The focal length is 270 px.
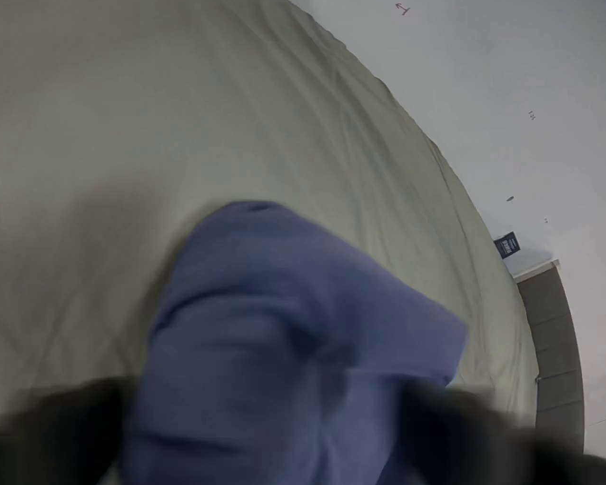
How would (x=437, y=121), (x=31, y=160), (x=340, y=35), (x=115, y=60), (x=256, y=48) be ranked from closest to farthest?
(x=31, y=160), (x=115, y=60), (x=256, y=48), (x=340, y=35), (x=437, y=121)

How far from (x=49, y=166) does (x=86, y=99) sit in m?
0.07

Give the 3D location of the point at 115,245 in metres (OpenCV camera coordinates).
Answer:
(-0.105, 0.001, 0.128)

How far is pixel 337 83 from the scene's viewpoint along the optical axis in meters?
0.47

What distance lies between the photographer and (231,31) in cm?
30.6

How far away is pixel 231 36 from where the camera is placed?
0.30m

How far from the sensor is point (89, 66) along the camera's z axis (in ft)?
0.48

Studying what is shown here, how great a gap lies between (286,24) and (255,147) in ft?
1.62

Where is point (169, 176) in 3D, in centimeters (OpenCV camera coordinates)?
(-8.9, -4.6, 16.5)

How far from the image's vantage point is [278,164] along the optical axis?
0.792 ft

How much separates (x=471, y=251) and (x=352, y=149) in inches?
20.66

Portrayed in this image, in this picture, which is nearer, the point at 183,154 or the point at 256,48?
the point at 183,154

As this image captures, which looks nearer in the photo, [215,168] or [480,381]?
[215,168]

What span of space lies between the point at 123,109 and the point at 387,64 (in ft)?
3.32

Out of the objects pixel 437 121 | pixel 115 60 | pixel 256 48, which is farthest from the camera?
pixel 437 121

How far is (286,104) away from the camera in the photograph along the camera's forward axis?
0.30 m

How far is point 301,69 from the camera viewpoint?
0.38 metres

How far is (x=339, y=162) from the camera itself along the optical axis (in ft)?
1.04

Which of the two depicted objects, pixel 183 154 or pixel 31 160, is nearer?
pixel 31 160

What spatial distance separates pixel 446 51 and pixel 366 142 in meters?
0.79

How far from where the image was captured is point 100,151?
137 mm

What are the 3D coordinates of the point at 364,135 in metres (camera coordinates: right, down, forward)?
(0.104, -0.173, 0.417)

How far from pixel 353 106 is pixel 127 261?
461 mm
